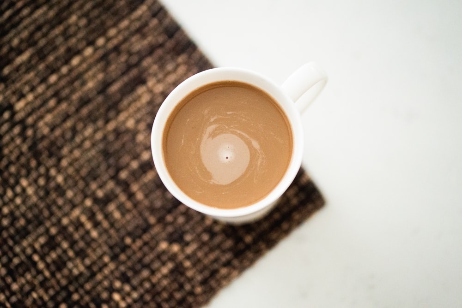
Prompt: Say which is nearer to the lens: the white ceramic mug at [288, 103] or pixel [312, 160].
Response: The white ceramic mug at [288, 103].

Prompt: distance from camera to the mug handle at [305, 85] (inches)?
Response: 12.8 inches.

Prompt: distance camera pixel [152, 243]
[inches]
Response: 16.3 inches.

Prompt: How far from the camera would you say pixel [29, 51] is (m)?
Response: 0.423 meters.

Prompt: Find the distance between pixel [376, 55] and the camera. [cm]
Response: 42.4 centimeters.

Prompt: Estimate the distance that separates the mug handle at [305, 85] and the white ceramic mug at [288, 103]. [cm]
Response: 1.6 centimeters.

